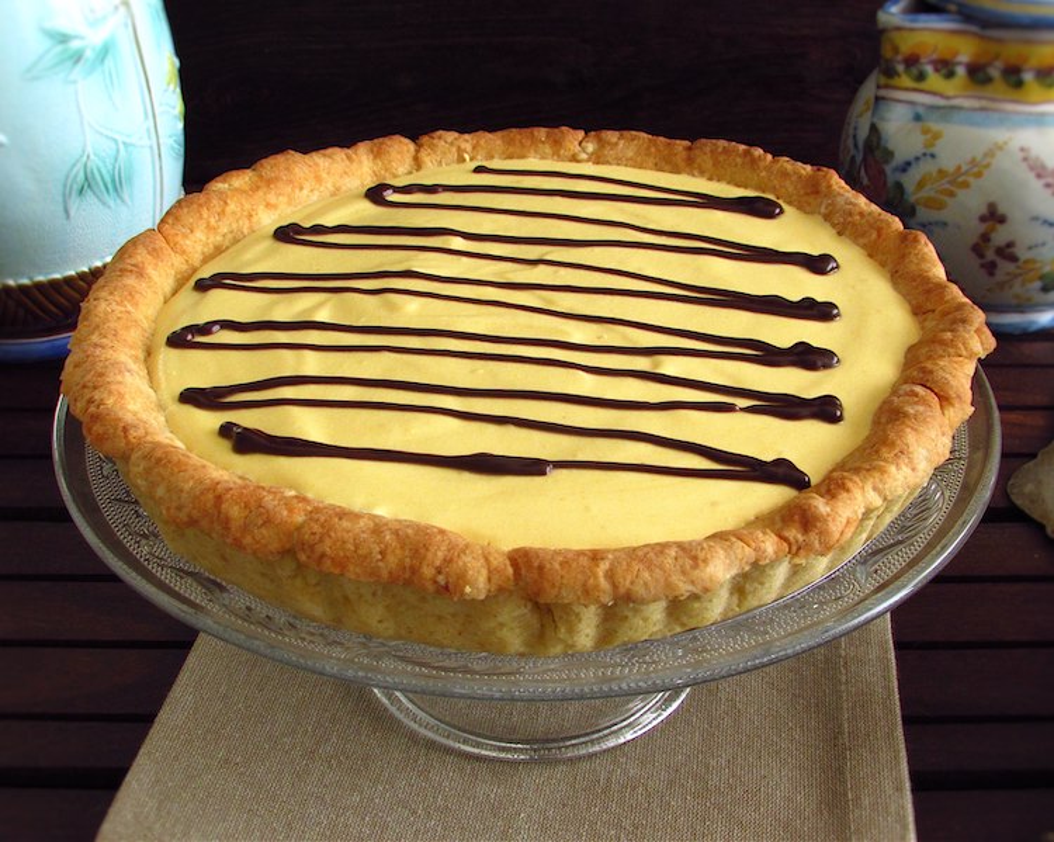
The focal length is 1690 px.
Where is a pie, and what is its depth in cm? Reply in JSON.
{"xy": [527, 381], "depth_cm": 52.6}
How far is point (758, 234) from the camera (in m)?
0.603
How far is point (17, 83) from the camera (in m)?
0.617
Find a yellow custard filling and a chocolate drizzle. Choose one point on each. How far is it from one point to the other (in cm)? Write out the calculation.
Yellow custard filling: pixel (533, 357), depth ~ 53.6 cm
Chocolate drizzle: pixel (510, 346), depth ~ 54.3 cm
Difference in the image plane ~ 0.8 cm
Depth difference = 54.3 - 53.6 = 0.7 cm
Distance = sqrt(difference in the image plane**2 + depth difference**2) = sqrt(0.8**2 + 0.7**2) = 1.1 cm
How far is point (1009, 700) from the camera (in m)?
0.549
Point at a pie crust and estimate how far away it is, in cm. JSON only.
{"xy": [436, 557], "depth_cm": 46.2}
